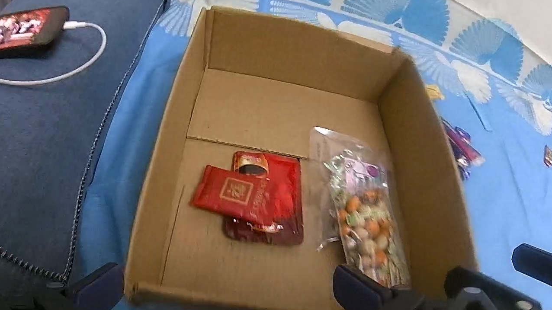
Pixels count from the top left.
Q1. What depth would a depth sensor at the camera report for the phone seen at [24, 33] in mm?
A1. 240mm

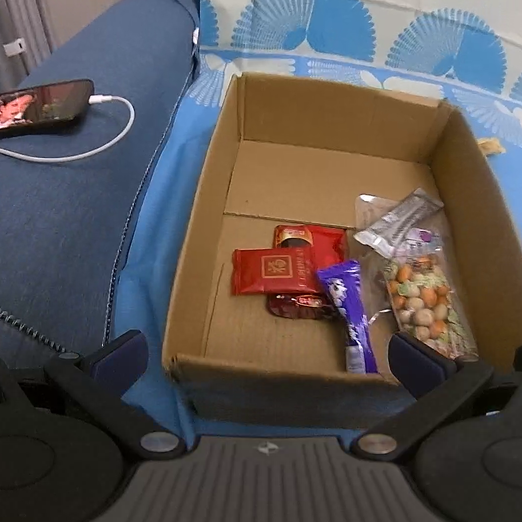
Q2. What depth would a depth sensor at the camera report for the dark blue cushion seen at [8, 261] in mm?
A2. 223mm

